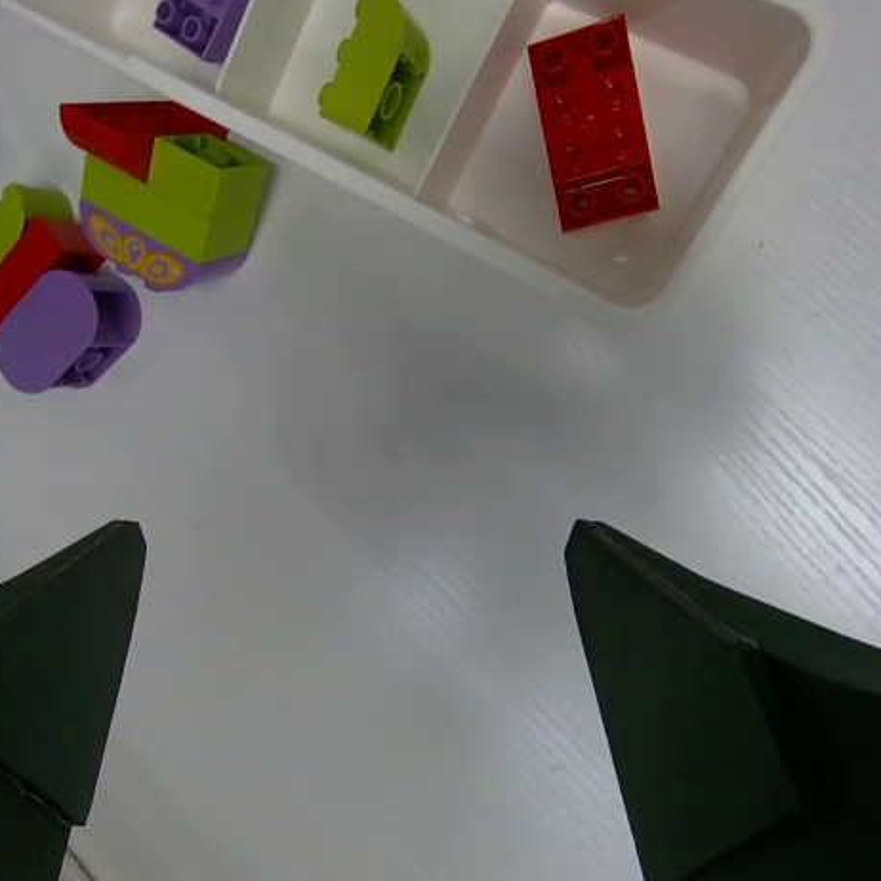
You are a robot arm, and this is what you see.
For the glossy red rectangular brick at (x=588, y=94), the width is 3.1 cm.
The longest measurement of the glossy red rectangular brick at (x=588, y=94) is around 6.2 cm.
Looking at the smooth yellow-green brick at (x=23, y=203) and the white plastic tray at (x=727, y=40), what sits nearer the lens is the white plastic tray.
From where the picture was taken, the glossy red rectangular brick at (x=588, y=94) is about 24.5 cm away.
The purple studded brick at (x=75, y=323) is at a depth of 32.0 cm.
